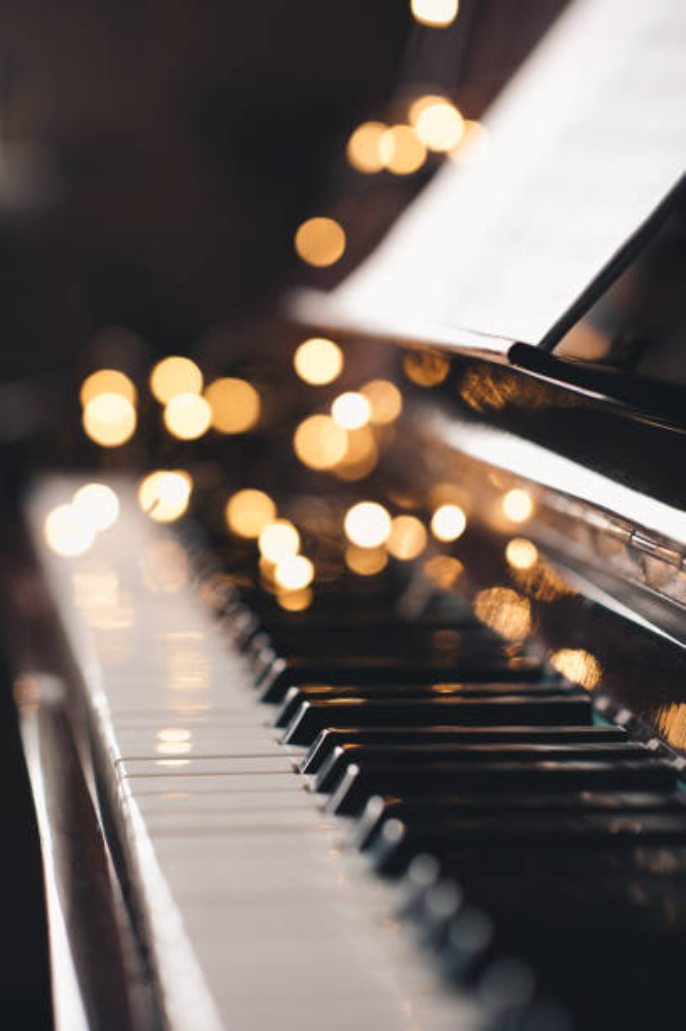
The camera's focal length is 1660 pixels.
What would the black piano key located at <466, 755> measure tip to tip? Answer in a sentence.
=> That's around 8.8 cm.
